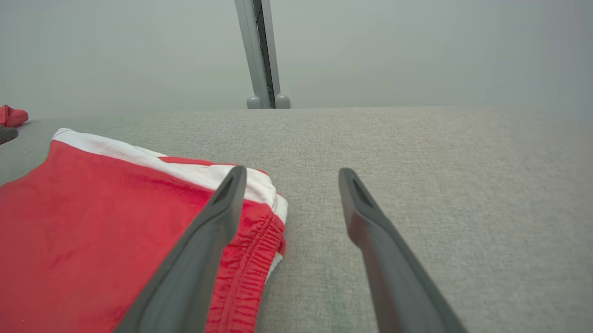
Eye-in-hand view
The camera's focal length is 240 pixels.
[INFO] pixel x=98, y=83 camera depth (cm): 62.1
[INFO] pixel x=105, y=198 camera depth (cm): 21.8
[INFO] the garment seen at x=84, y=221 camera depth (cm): 19.8
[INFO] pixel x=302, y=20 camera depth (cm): 49.2
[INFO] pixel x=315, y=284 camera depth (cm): 14.5
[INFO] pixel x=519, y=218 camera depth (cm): 16.9
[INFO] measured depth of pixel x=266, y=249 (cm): 14.7
